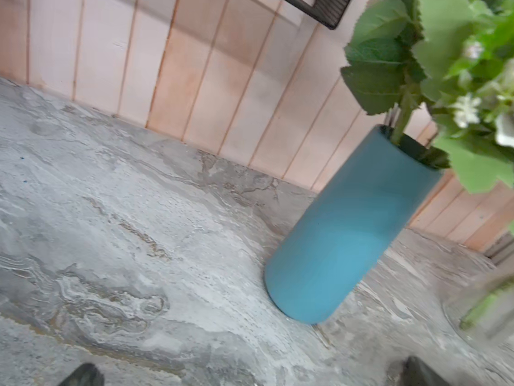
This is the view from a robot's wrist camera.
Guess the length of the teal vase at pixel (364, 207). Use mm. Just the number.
217

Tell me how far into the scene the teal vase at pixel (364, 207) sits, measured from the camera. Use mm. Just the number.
281

